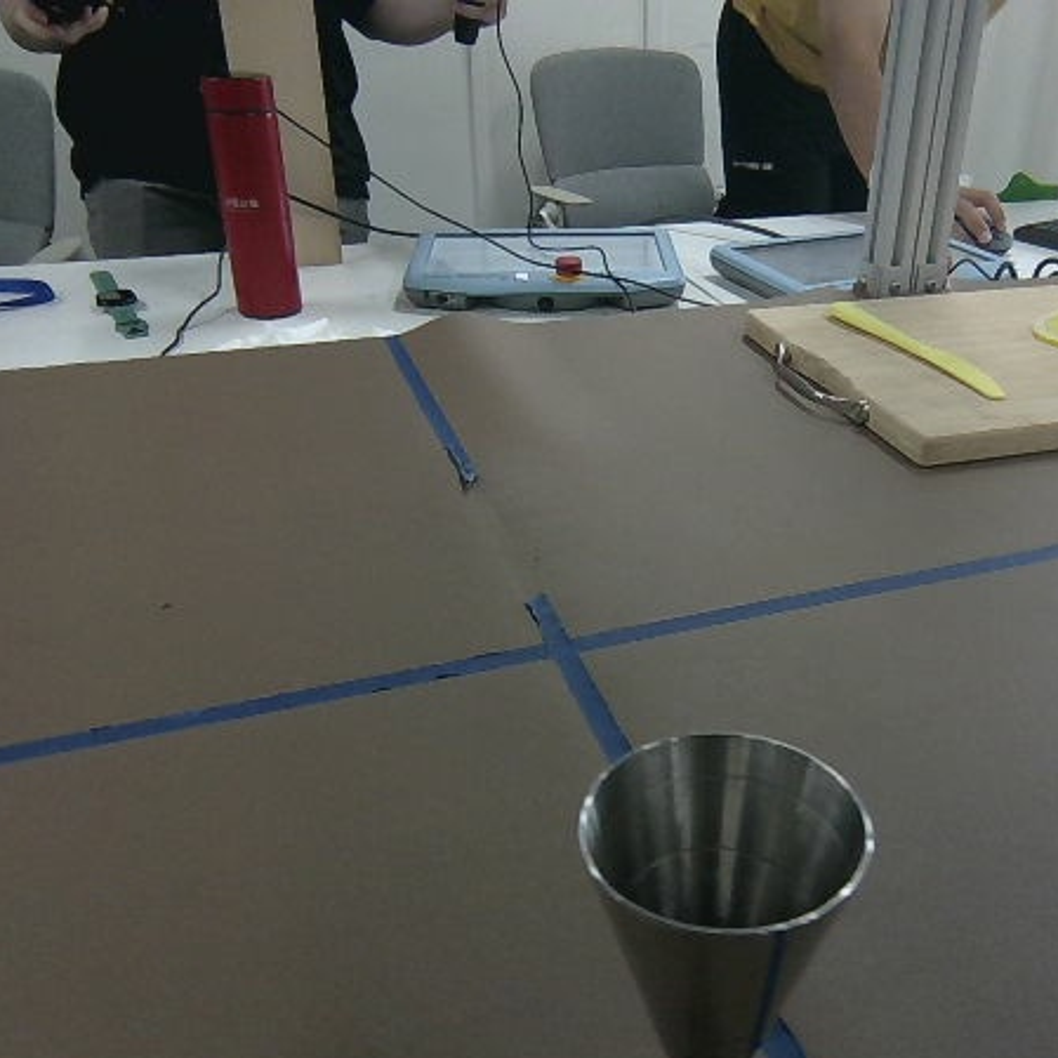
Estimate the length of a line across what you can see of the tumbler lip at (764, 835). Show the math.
Actual size: about 4.8 cm
Endpoints: (578, 835), (873, 835)
Size in the image = 873 - 578 = 295 px
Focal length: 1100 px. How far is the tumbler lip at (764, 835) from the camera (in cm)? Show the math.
Distance = focal length * actual size / size in the image = 1100 * 4.8 / 295 = 17.9 cm
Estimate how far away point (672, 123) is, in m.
2.496
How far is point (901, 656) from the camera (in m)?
0.433
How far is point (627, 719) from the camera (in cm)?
39.4
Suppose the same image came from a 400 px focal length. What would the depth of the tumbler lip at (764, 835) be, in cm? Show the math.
Distance = focal length * actual size / size in the image = 400 * 4.8 / 295 = 6.5 cm
